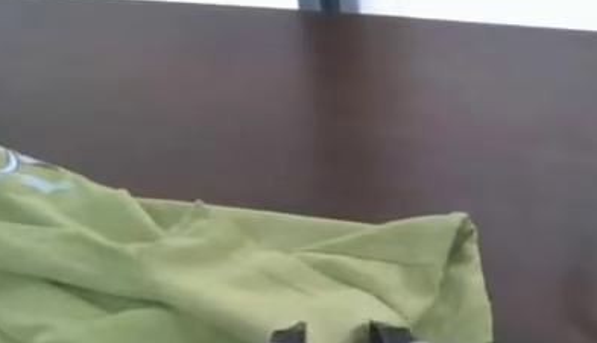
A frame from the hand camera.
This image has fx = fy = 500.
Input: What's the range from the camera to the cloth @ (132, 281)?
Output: 0.306 metres
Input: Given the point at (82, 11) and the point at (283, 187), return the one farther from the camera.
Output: The point at (82, 11)
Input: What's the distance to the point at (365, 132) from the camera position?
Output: 0.425 metres
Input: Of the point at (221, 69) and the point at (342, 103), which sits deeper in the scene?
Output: The point at (221, 69)
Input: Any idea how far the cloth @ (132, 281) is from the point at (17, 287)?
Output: 0.092 metres
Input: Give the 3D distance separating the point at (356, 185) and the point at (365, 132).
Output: 0.067 metres
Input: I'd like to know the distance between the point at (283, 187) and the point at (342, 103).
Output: 0.118 metres
